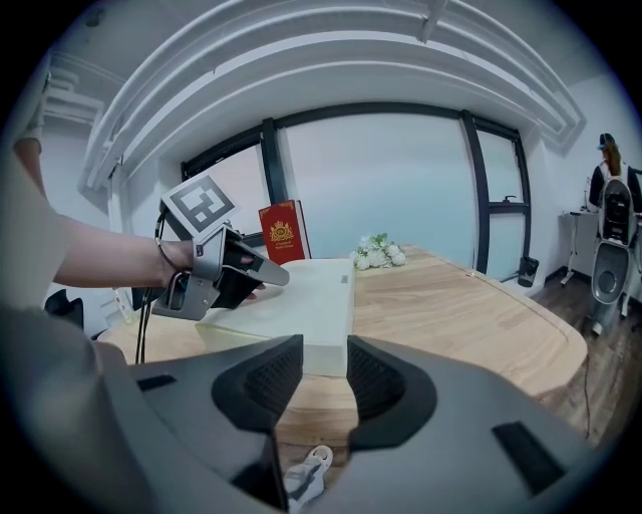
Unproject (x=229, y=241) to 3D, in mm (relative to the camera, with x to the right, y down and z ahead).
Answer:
(-109, -22, 157)

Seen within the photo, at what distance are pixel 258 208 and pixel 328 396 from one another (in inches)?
48.81

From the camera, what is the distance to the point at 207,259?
130mm

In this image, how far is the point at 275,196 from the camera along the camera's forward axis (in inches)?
39.25

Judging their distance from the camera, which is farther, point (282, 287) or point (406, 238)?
point (406, 238)

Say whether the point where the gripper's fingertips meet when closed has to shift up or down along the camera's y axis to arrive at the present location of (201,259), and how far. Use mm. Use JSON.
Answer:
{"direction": "up", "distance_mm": 54}

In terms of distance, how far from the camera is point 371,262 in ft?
1.56

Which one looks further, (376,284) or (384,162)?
(384,162)

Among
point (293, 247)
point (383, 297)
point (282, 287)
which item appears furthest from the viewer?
point (293, 247)

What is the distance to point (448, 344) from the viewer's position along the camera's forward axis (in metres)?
0.15

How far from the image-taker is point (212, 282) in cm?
14.4

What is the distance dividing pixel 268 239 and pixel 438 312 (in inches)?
22.52

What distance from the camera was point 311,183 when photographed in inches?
40.90

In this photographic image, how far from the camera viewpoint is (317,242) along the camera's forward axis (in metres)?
1.15

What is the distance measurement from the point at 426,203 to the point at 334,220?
2.402 ft

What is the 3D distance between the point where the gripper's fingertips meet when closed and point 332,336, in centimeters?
5.4

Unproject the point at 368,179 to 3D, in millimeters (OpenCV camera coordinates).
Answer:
(323, -591, 995)

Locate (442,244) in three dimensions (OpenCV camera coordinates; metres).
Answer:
(0.976, -0.136, 1.056)

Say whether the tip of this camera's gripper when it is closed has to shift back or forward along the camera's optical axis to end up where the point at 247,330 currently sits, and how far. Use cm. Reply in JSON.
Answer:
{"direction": "forward", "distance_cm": 6.1}

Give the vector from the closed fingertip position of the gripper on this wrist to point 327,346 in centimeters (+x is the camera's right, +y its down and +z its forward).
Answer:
(1.1, 3.4, 3.5)

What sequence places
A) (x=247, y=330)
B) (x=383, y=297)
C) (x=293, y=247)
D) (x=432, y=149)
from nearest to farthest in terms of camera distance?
(x=247, y=330), (x=383, y=297), (x=293, y=247), (x=432, y=149)

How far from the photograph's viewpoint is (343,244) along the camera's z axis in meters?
1.13

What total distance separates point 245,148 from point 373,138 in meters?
0.98

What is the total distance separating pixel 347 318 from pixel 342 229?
3.187 ft

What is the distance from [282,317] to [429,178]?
1.35 meters

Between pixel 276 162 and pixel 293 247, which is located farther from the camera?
pixel 276 162

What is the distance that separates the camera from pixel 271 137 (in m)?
0.88
